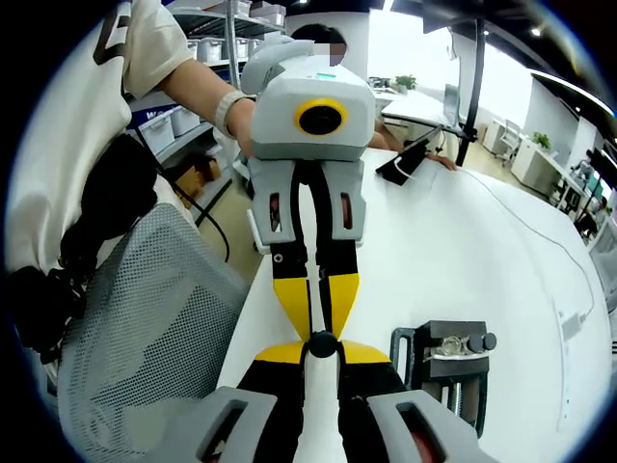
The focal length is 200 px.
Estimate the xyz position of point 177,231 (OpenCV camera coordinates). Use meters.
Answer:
(-0.153, -0.014, 0.185)

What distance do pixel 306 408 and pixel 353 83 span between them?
26.3 centimetres

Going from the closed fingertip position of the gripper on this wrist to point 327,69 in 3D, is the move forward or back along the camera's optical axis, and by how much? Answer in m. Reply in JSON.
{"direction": "back", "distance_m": 0.042}

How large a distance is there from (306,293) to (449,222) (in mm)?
338

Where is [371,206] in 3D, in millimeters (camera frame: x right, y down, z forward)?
(97, -69, 358)

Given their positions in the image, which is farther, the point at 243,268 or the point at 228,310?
the point at 243,268

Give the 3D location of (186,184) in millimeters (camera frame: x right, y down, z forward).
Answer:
(-935, -429, 1194)

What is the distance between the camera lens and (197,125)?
114.6 centimetres

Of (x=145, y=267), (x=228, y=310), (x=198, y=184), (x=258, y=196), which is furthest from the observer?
(x=198, y=184)

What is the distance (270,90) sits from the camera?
7.6cm

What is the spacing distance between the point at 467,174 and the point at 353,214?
56.7 centimetres

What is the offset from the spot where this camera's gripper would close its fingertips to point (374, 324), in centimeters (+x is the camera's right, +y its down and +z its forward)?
(6.2, 3.1, 9.4)

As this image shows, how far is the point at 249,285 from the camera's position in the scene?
27.2cm

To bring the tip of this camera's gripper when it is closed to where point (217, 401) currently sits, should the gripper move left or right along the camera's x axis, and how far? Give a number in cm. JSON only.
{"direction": "left", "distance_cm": 3.7}

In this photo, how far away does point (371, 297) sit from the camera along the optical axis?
0.243m

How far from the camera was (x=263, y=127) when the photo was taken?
9.7 cm

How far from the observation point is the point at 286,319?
0.749ft

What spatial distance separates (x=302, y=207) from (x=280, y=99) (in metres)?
0.282

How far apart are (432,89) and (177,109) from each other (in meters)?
3.955

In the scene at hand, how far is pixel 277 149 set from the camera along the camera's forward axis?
0.117 m

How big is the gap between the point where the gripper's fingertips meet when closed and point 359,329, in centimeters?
10.7

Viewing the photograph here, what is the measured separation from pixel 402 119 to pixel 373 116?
583 millimetres

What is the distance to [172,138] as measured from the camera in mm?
904

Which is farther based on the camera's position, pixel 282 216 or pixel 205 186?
pixel 205 186

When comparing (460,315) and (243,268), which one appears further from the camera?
(243,268)

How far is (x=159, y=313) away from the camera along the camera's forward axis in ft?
0.552

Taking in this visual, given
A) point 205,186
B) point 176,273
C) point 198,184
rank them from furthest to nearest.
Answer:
point 205,186 > point 198,184 > point 176,273
